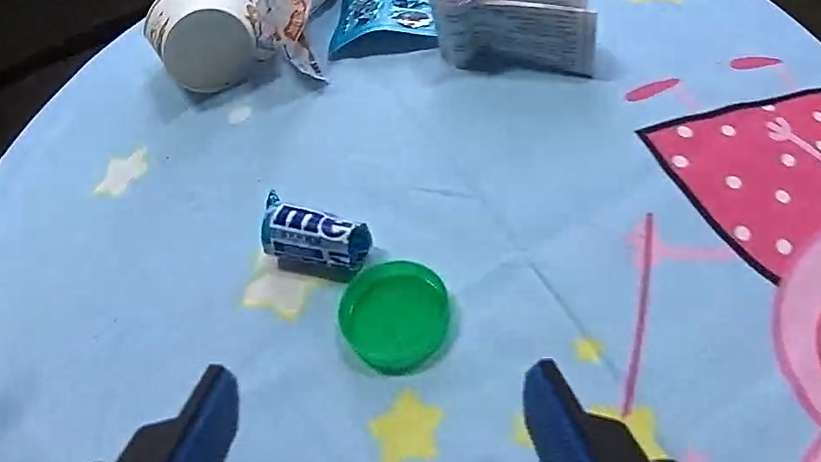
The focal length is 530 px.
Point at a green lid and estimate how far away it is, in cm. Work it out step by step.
Position in the image: (394, 309)
Edge pixels: (357, 353), (435, 274)
Apparent span = √((435 − 357)² + (353 − 274)²) = 111 px
True span ≈ 3.7 cm
Distance from the camera = focal length × true span / apparent span = 530 × 3.7 / 111 = 17.7 cm
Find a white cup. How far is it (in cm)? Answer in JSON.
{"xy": [197, 27], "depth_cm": 25.8}
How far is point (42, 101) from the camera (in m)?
0.961
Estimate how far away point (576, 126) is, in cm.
21.5
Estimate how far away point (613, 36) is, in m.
0.245
